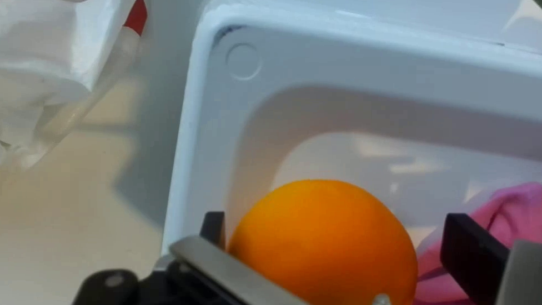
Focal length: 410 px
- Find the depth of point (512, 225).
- It's 19.2 cm away.
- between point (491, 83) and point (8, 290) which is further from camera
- Point (8, 290) is more distant.
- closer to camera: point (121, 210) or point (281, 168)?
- Point (281, 168) sits closer.
